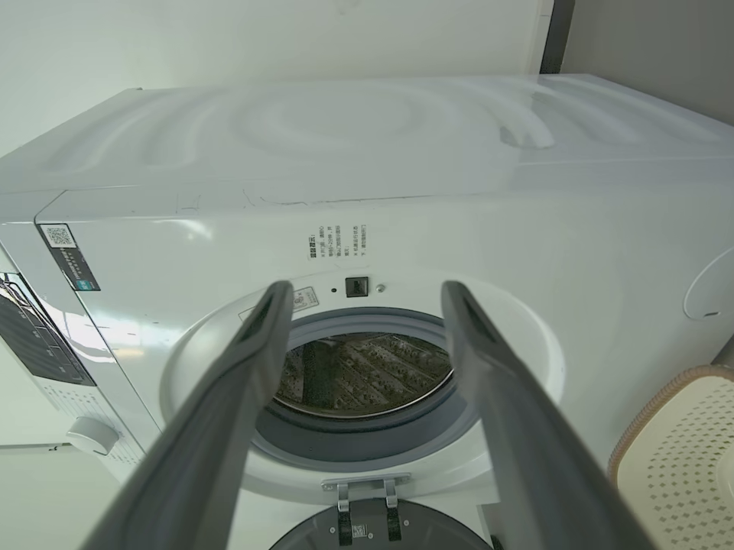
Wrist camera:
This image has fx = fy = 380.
Given the spot at pixel [9, 454] and the spot at pixel [11, 160], return the one farther from the camera. Use a full sentence.
Between the spot at pixel [9, 454] and the spot at pixel [11, 160], the one lying at greater depth is the spot at pixel [9, 454].
Are the camera and the spot at pixel [213, 523] less than 3.4cm apart? (Y/N)
N.
Give me the range from the camera to the spot at pixel [260, 101]. Report lengths in cm. Roughly is fine. Use a full sentence.
The camera sees the spot at pixel [260, 101] at a depth of 56cm.
Range to the spot at pixel [115, 199], in cm? Roughly is fine. Tell me briefly.
The depth of the spot at pixel [115, 199] is 30cm.
What's the depth of the spot at pixel [721, 445] in this frame, in cm? Roughly is fine. Use a full sentence.
Looking through the camera, the spot at pixel [721, 445] is about 47cm away.
